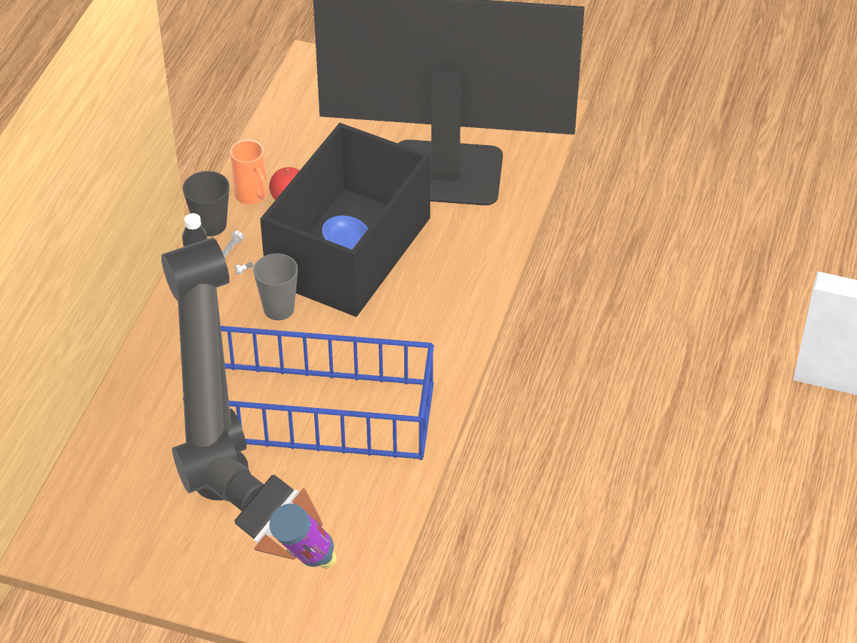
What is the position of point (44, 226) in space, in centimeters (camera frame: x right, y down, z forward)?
(-78.6, -19.5, 396.3)

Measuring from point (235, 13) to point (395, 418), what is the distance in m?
2.488

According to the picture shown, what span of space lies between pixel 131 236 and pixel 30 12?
1.383 m

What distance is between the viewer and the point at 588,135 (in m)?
5.209

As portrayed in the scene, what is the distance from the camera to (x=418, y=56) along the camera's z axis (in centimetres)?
369.8

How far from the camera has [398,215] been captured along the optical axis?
3674 millimetres

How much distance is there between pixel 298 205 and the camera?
3712 millimetres

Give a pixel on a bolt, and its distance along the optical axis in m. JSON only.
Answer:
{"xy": [234, 239], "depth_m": 3.777}

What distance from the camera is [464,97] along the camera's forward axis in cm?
376.3

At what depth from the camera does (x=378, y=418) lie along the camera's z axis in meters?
3.355

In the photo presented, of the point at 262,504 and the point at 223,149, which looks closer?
the point at 262,504

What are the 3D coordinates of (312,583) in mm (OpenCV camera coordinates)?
(-195, 440, 3256)

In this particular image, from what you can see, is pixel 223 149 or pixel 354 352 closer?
pixel 354 352

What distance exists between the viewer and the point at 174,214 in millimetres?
4693

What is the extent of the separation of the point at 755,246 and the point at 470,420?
929 mm

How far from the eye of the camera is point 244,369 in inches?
140.39

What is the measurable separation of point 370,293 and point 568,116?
1.718 feet
